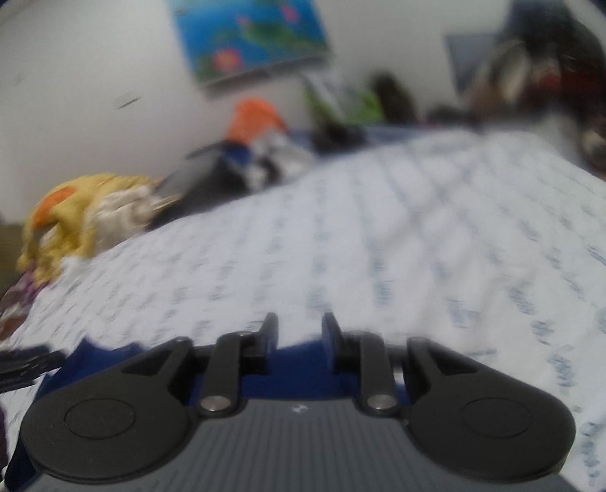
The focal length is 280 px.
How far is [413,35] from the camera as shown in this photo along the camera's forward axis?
1.668 metres

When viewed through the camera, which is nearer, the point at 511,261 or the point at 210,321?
the point at 511,261

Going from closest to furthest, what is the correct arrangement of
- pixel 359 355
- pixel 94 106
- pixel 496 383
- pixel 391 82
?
pixel 496 383 < pixel 359 355 < pixel 94 106 < pixel 391 82

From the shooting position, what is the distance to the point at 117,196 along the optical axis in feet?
2.466

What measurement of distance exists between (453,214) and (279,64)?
2237mm

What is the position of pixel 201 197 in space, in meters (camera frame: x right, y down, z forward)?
(-0.281, -0.167, 0.742)

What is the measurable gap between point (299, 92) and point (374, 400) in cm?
248.3

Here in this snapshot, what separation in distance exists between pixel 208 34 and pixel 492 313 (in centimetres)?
247.5

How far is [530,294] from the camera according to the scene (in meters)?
0.205

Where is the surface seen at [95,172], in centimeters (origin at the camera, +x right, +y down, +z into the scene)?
(-159.2, -65.7, 168.1)

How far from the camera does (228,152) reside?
3.455 ft

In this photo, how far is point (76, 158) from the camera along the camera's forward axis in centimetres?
155.9

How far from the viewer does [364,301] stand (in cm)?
28.1

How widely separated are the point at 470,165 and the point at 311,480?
0.580 m

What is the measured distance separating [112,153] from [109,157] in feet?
0.126

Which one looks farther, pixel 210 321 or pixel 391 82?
pixel 391 82

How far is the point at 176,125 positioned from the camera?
72.38 inches

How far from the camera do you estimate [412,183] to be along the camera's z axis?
18.45 inches

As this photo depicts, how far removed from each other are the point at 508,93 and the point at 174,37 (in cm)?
228.6

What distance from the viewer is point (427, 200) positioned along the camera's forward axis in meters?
0.408

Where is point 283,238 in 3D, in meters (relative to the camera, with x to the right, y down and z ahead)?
(-0.029, -0.031, 0.455)

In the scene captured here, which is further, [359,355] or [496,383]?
[359,355]

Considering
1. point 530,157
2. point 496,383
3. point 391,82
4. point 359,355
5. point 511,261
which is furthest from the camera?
point 391,82
